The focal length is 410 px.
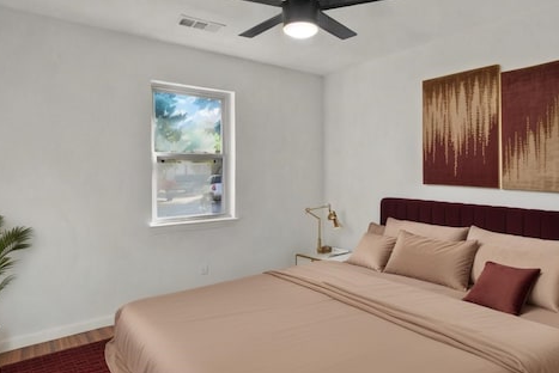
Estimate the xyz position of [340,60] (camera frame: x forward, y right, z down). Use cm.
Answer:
(439, 66, -135)

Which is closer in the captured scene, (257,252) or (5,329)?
(5,329)

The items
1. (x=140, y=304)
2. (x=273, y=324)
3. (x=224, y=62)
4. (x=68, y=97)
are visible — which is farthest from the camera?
(x=224, y=62)

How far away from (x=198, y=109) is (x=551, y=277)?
133 inches

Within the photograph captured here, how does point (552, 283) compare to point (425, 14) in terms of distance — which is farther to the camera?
point (425, 14)

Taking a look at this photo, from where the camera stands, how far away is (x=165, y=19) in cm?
331

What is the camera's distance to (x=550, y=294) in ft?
8.03

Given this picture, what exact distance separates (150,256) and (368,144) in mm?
2528

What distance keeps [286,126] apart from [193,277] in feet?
6.54

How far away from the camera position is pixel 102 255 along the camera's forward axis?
358 cm

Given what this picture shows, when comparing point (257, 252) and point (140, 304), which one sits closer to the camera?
point (140, 304)

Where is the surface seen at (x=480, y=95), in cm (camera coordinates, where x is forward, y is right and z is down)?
(341, 170, -77)

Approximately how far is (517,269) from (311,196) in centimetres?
274

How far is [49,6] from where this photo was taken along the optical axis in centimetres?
311

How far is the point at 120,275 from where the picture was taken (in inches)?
145

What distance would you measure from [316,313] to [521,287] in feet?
4.12

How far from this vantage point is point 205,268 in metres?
4.18

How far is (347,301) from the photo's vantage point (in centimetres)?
260

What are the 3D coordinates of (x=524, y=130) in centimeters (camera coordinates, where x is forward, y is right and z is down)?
(313, 191, -43)

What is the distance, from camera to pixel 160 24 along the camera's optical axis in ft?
11.2

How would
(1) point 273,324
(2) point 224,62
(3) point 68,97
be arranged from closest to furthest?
(1) point 273,324 < (3) point 68,97 < (2) point 224,62

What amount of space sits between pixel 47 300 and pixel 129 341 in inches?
54.9

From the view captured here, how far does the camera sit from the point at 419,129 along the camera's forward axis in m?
3.93
